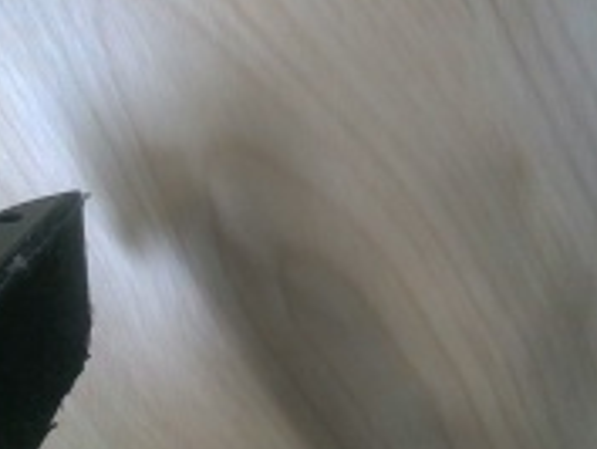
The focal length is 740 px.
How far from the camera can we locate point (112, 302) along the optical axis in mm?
125

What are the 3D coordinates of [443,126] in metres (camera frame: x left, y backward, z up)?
(-0.023, -0.117, 0.016)

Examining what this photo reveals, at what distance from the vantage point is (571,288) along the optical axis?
125 millimetres

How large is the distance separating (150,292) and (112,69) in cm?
3.7

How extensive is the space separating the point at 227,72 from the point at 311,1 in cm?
1.7

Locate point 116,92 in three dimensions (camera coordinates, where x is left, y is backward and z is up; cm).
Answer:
(2.9, -11.5, 2.1)

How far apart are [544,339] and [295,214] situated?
4.8 centimetres

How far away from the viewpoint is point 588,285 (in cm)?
12.5

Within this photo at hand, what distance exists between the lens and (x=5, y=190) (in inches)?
4.70

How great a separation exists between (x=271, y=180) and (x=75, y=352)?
43 millimetres

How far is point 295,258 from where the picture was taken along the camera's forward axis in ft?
0.403

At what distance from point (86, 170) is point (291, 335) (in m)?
0.044

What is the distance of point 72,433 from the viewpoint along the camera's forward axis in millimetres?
132

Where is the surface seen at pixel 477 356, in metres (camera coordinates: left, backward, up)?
(-0.031, -0.128, -0.023)

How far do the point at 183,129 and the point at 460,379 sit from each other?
0.064m

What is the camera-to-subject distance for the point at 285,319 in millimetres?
126

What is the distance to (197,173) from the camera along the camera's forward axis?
0.118 metres

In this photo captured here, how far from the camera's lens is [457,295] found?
0.410 feet
